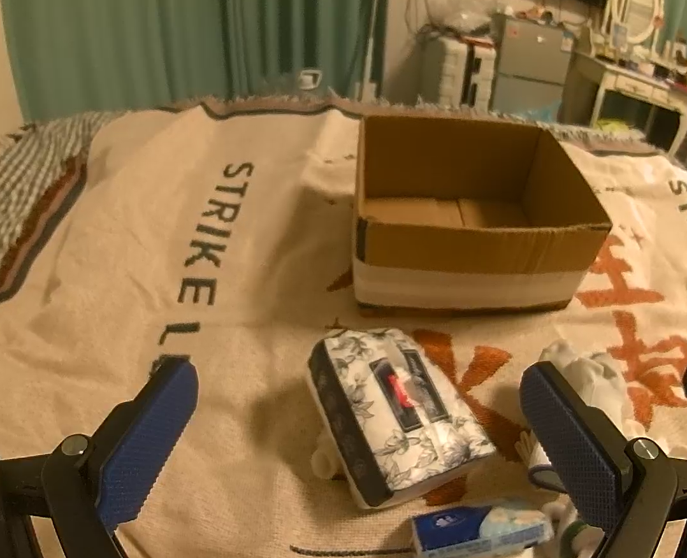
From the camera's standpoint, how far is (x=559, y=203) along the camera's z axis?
1.199ft

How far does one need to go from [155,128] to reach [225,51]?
1718 millimetres

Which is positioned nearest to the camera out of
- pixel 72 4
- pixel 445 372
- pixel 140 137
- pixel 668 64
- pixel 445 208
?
pixel 445 372

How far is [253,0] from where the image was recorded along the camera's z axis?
5.637 feet

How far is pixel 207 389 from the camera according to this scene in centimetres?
30.4

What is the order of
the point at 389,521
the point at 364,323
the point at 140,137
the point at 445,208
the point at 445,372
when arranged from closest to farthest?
the point at 389,521, the point at 445,372, the point at 364,323, the point at 445,208, the point at 140,137

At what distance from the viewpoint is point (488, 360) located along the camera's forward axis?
30.8cm

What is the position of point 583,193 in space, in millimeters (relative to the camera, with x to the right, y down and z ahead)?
(227, -78, 317)

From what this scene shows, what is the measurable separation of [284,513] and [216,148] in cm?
49.2

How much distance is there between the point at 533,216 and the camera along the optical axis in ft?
1.401

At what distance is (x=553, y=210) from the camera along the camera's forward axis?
1.244ft

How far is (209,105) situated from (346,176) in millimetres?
324

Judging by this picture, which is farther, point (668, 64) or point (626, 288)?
point (668, 64)

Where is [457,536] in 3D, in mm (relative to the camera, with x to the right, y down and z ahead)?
(59, 139, 172)

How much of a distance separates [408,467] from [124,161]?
466 millimetres

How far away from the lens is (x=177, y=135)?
51.2cm

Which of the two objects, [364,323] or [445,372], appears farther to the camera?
[364,323]

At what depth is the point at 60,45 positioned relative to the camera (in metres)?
0.698

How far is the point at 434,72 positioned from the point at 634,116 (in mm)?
1421

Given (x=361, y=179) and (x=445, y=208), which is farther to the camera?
(x=445, y=208)

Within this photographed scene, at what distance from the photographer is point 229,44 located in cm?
183.5

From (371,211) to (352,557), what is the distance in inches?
14.03

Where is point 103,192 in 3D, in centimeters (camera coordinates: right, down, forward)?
(-28.0, -9.6, 38.9)
